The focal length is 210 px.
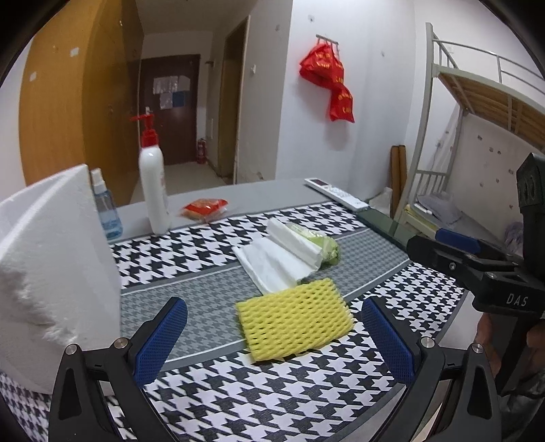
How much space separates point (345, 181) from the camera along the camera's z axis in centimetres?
175.9

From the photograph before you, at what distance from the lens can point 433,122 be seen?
4.748 ft

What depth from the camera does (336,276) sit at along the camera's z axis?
10.90 inches

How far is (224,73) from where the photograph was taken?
198.2 centimetres

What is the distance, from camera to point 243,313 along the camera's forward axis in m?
0.192

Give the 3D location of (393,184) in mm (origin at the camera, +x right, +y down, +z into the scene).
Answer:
(1300, -569, 1969)

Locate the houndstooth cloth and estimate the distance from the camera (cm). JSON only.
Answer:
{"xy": [273, 384], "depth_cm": 15.3}

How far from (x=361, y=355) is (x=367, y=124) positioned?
1.888 metres

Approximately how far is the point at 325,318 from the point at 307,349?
3.8 centimetres

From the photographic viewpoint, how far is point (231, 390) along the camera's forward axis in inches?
5.68

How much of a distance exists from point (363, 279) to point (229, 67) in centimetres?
282.7

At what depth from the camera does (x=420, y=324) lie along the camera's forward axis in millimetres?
206

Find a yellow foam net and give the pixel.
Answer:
(295, 318)

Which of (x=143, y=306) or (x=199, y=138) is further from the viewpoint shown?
(x=199, y=138)

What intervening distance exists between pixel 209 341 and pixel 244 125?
1.939 metres

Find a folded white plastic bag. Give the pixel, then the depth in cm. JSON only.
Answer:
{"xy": [276, 260], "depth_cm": 26.3}

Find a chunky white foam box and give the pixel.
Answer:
(51, 272)

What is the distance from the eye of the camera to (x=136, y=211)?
0.382 m

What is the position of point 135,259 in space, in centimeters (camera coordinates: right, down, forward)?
(-21.0, 3.4, 26.7)

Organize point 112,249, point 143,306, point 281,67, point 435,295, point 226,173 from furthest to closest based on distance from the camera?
1. point 226,173
2. point 281,67
3. point 112,249
4. point 435,295
5. point 143,306

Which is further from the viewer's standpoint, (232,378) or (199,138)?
(199,138)
